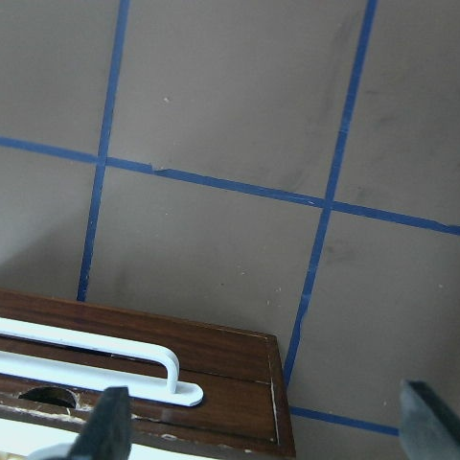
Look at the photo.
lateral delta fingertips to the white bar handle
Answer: 0.170 m left, more or less.
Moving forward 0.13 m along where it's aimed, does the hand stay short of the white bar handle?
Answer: yes
